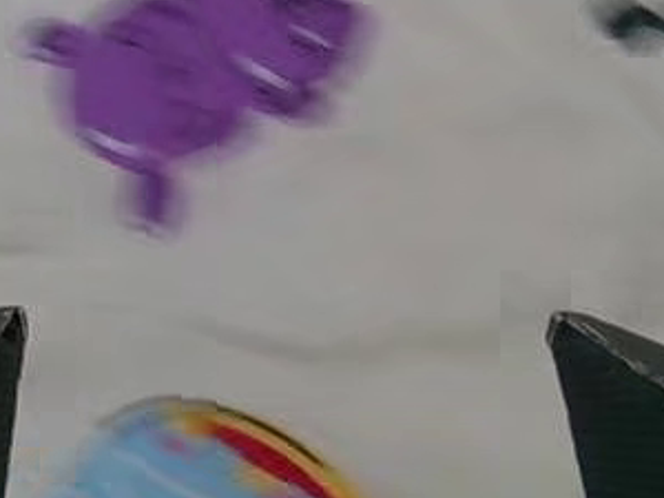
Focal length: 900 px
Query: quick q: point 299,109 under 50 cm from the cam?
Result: yes
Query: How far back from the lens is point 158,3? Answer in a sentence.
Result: Point 158,3 has a depth from the camera of 30.1 cm.
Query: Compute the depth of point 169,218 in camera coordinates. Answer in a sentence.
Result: From where the picture was taken, point 169,218 is about 27.4 cm away.
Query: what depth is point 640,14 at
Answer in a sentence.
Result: By my estimate, point 640,14 is 30.8 cm from the camera.
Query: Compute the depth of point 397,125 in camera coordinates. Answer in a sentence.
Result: The z-distance from the camera to point 397,125 is 28.4 cm.
